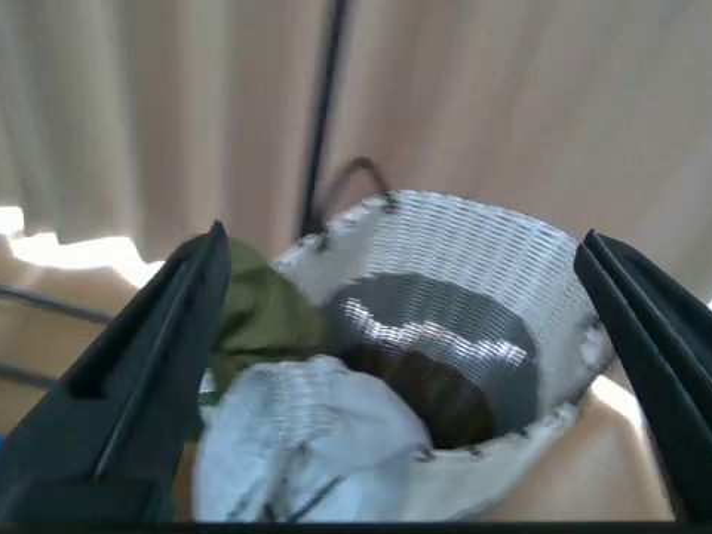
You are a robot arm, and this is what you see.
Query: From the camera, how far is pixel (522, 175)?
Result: It's 87.5cm away.
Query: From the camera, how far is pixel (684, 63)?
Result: It's 73.5cm away.
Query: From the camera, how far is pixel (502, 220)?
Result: It's 67.6cm away.
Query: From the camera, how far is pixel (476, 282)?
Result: It's 72.8cm away.
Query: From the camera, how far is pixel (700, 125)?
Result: It's 79.3cm away.
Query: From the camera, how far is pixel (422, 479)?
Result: It's 35.8cm away.
